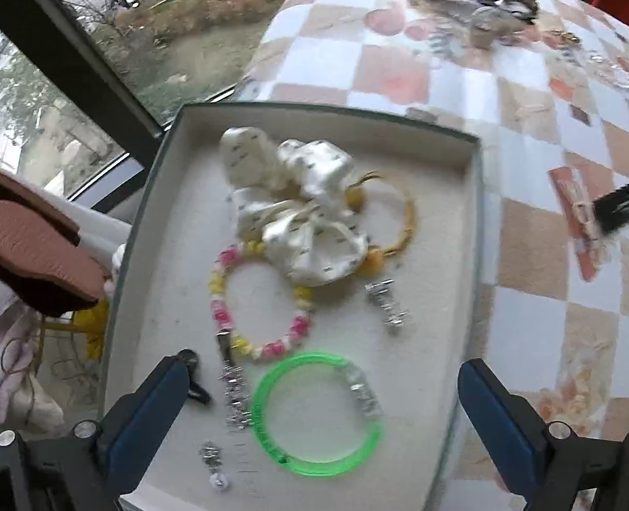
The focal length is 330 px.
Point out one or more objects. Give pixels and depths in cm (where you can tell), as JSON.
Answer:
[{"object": "silver sparkly clip", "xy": [235, 392], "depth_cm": 18.6}, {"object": "neon green plastic bangle", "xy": [313, 419]}, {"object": "white polka-dot fabric scrunchie", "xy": [297, 212], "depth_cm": 18.1}, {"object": "pink-and-yellow beaded bracelet", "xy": [260, 306]}, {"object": "shallow grey-rimmed tray", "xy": [472, 244], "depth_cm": 17.6}]

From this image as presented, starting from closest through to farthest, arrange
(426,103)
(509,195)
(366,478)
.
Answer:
1. (366,478)
2. (509,195)
3. (426,103)

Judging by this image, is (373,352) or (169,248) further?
(169,248)

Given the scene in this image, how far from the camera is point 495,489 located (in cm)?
15.5

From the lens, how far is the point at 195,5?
1.35m

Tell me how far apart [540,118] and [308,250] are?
240mm

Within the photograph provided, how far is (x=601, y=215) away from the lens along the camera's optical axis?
18.6 cm

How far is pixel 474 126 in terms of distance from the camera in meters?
0.22

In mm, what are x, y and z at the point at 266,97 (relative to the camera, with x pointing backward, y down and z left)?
(-246, -131, 40)

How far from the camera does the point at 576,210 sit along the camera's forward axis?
19.5 cm

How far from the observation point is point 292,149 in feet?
0.61

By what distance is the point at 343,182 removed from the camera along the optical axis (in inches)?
8.44

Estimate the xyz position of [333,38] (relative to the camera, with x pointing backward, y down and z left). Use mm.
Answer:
(-259, -204, -16)

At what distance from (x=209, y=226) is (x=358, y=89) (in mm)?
158

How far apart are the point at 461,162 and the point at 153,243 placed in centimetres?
22.4

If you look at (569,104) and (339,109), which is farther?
(569,104)

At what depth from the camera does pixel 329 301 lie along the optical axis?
19.6cm

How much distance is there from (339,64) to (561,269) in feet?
0.80
